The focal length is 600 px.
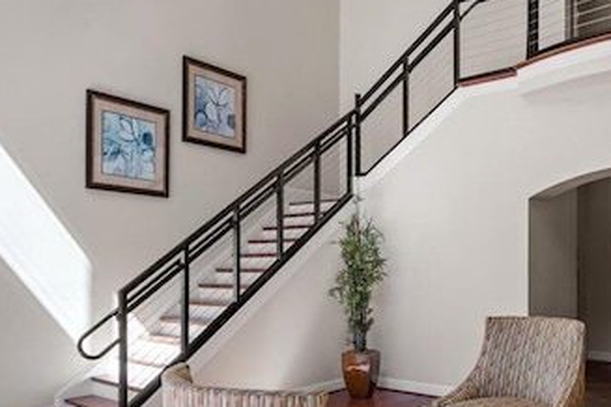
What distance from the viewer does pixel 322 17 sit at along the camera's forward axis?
8294mm

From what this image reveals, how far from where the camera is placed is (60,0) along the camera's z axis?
17.4ft

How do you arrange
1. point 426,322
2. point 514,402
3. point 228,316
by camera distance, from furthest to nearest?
point 426,322, point 228,316, point 514,402

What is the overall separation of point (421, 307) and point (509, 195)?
1.39 meters

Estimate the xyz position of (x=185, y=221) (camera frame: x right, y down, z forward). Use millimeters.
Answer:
(-1227, 199, 6213)

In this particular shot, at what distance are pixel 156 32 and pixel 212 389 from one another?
16.6ft

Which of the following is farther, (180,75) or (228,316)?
(180,75)

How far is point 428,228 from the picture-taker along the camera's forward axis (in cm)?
598

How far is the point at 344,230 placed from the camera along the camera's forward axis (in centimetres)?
627

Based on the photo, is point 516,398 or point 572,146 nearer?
point 516,398

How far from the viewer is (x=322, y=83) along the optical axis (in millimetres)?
8215

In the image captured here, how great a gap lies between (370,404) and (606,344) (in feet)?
14.7

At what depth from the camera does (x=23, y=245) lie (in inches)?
193

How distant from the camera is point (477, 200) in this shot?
5.70 m

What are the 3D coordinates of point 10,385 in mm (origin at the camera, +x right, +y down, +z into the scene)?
(-2348, 1458, 4696)

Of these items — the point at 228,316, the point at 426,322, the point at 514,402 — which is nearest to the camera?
the point at 514,402

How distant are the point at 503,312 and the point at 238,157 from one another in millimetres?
3326

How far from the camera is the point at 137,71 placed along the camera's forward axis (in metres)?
5.89

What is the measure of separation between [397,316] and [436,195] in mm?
1305

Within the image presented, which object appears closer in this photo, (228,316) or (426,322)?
(228,316)

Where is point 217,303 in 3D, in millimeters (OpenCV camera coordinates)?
(-806, 932, 5493)

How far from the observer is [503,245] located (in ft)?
18.0

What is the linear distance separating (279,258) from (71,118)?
7.14ft
